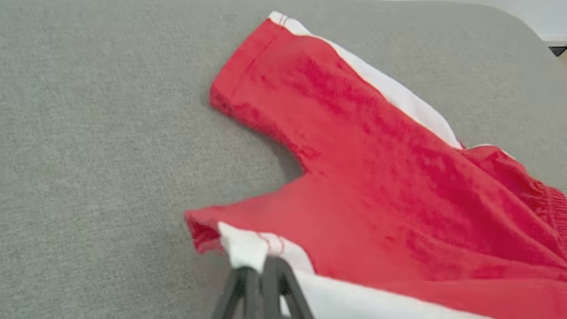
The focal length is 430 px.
The spot at pixel (217,196) or the spot at pixel (264,121): which one is farther away from the camera?
Answer:
spot at pixel (264,121)
The spot at pixel (51,241) or the spot at pixel (370,254): which one is farther away from the camera?
Answer:
spot at pixel (370,254)
The spot at pixel (54,243) or the spot at pixel (444,23): which one is farther away from the camera?
Answer:
spot at pixel (444,23)
